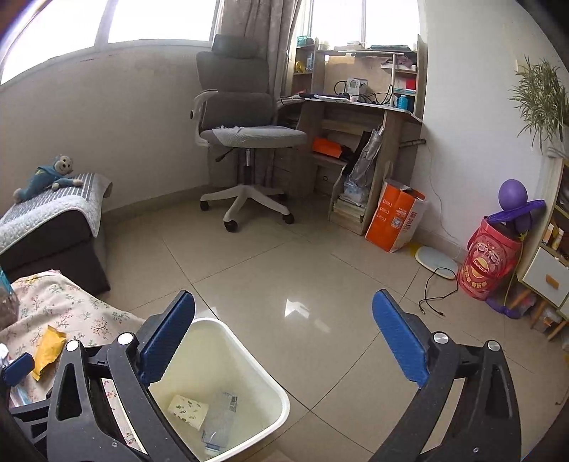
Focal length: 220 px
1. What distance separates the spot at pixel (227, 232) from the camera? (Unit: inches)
It's roughly 42.5 inches from the lens.
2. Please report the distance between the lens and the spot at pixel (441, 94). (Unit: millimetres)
Close to 779 millimetres.
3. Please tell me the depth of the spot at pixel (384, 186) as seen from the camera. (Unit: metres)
Around 1.017 metres.
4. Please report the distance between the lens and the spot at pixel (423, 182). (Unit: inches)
About 41.4 inches.
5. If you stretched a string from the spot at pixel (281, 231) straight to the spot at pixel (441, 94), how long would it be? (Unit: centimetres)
Roughly 119.2 centimetres in a straight line.
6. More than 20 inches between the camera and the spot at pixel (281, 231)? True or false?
True.
